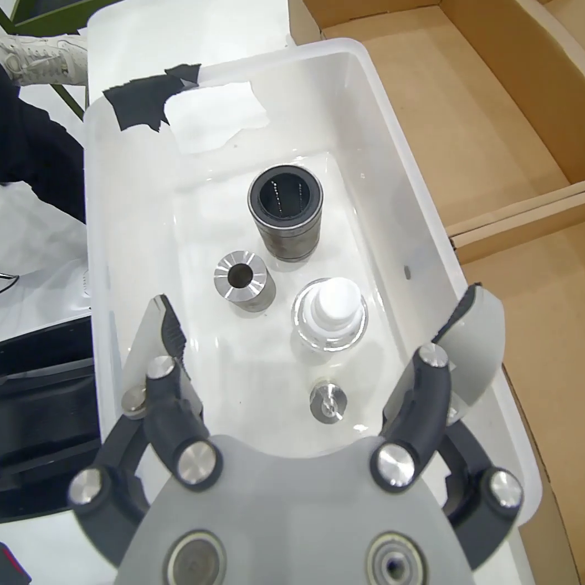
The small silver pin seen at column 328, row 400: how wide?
2.5cm
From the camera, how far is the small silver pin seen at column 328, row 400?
17.1cm
